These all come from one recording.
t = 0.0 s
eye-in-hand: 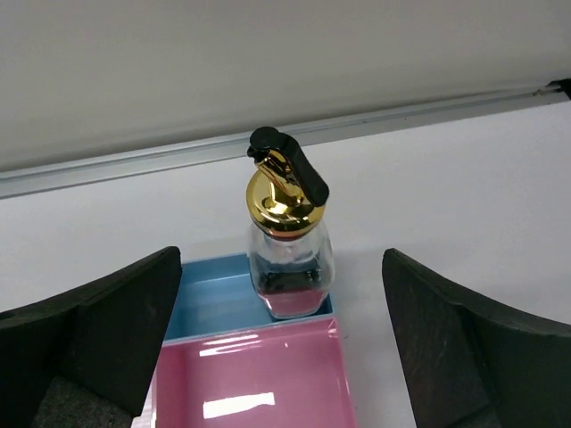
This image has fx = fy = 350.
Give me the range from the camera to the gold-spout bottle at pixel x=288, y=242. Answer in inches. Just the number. 6.7
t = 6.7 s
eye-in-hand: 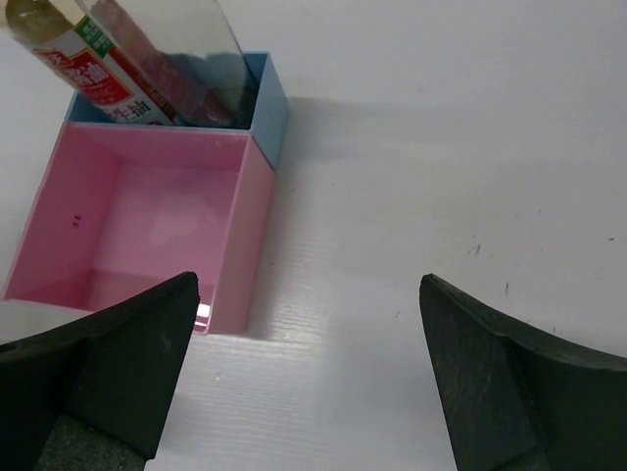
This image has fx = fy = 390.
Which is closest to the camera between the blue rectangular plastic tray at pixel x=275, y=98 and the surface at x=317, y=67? blue rectangular plastic tray at pixel x=275, y=98
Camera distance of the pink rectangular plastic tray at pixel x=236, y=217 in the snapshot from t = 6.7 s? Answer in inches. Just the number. 11.0
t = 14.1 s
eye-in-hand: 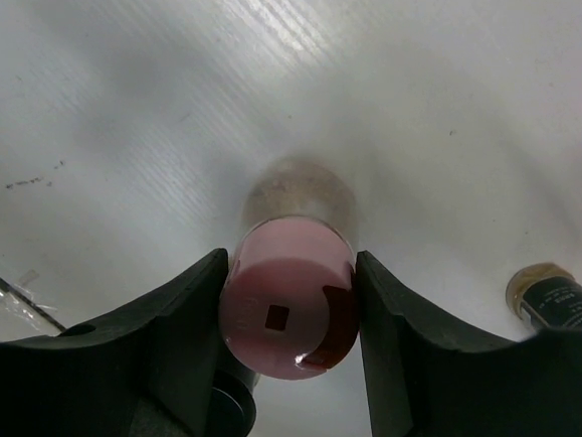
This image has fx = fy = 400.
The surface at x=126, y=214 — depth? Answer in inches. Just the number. 9.3
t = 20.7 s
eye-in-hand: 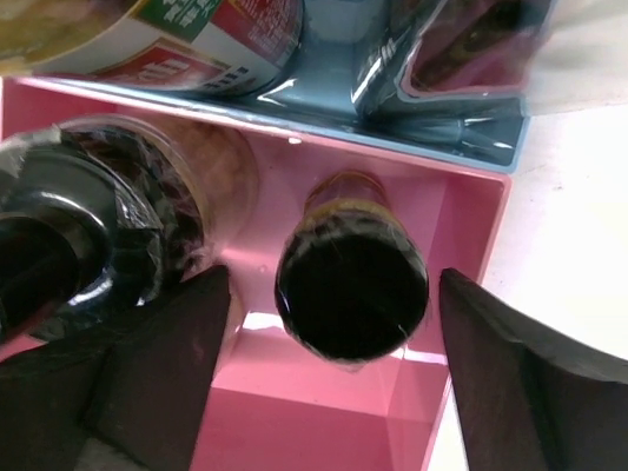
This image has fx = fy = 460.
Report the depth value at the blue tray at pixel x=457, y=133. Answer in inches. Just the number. 7.3
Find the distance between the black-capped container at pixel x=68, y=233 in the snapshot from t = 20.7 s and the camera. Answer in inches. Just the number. 4.1
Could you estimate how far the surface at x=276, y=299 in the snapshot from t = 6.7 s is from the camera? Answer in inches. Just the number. 12.8
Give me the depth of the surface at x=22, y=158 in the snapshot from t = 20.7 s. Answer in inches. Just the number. 4.4
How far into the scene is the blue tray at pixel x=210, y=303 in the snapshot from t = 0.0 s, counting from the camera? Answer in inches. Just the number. 15.4
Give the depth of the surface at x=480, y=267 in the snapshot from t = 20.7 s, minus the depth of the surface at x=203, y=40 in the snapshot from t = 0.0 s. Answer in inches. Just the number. -8.1
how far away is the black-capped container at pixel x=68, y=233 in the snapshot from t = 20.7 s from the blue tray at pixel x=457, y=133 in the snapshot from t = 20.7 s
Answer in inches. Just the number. 5.7
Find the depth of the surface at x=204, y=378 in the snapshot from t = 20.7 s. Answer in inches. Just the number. 5.2
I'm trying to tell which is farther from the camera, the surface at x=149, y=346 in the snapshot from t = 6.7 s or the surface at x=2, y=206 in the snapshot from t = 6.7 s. surface at x=2, y=206 in the snapshot from t = 6.7 s
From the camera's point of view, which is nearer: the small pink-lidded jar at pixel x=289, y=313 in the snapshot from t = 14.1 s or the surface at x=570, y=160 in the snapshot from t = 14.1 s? small pink-lidded jar at pixel x=289, y=313 in the snapshot from t = 14.1 s
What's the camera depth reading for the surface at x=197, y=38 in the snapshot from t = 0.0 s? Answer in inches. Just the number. 14.2
